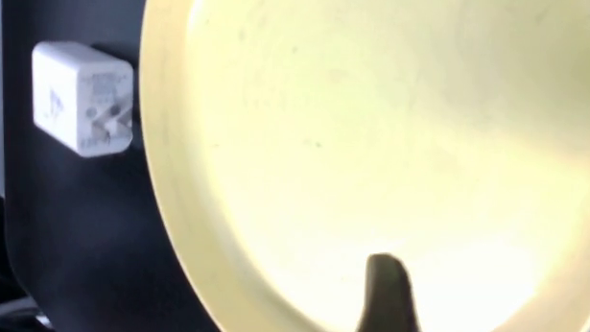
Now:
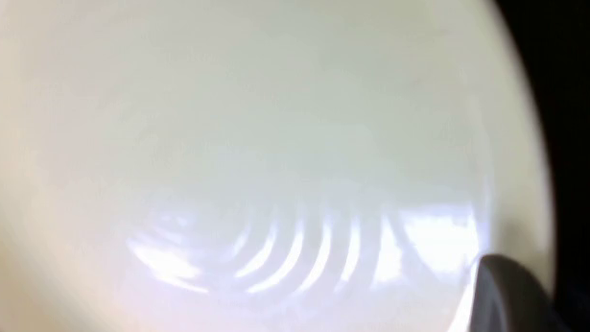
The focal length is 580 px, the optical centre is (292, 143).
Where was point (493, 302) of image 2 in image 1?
on the gripper
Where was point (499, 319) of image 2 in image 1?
on the gripper
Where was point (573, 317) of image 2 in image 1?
on the gripper
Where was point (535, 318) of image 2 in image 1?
on the gripper
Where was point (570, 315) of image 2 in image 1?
on the gripper
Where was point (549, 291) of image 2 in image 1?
on the gripper
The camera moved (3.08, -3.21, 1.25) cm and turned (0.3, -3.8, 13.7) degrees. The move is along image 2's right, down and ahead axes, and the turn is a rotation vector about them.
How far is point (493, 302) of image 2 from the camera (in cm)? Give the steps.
In image 1: it moves with the camera, so can't triangulate
Estimated depth: about 10.3 cm
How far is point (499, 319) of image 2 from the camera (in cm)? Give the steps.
In image 1: it moves with the camera, so can't triangulate
Estimated depth: about 9.8 cm
